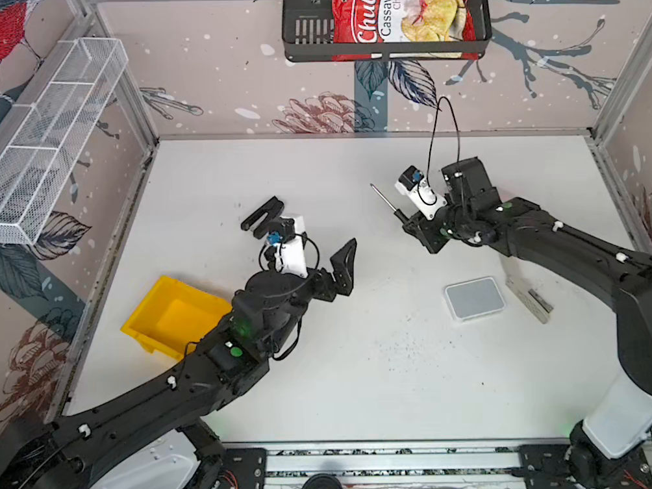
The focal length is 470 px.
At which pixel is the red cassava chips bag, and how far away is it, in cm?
(373, 2), 89.0 cm
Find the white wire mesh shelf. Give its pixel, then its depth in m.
(6, 202), 0.710 m
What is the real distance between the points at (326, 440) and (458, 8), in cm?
80.0
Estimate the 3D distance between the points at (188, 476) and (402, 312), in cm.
45.2
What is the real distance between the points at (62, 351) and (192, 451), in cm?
45.1
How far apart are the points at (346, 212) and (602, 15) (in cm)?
70.6
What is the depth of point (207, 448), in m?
0.645
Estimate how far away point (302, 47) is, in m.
0.942
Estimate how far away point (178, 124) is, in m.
1.249
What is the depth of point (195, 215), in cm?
108.3
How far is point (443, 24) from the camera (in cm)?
89.5
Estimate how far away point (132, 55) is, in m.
1.063
